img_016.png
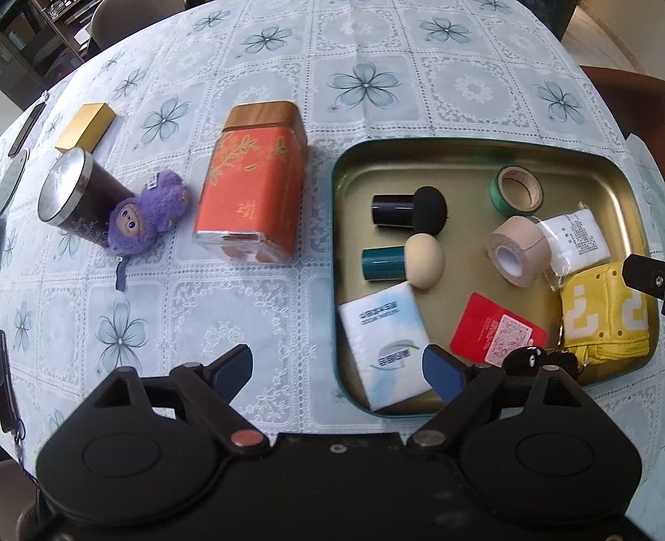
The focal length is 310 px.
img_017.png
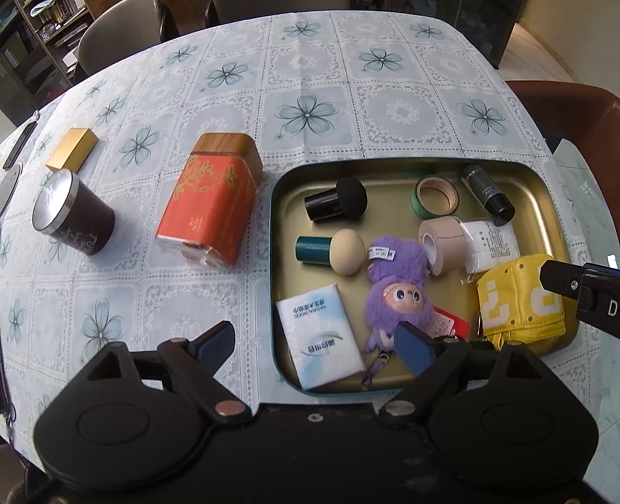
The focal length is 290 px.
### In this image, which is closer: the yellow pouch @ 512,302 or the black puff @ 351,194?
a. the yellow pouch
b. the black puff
a. the yellow pouch

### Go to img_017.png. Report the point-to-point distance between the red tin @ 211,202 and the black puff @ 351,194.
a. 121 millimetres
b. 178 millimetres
a. 121 millimetres

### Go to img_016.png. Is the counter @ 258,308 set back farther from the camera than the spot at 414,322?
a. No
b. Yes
b. Yes

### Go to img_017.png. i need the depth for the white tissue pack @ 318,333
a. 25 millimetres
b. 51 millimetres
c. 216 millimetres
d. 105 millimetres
c. 216 millimetres

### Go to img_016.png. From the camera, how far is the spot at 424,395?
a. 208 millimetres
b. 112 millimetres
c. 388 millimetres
a. 208 millimetres

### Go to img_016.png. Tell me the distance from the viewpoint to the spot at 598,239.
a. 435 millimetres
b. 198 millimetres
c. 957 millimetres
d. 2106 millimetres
b. 198 millimetres

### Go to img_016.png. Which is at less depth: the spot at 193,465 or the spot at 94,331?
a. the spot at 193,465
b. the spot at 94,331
a. the spot at 193,465

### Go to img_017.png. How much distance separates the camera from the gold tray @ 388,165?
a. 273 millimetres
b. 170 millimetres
a. 273 millimetres

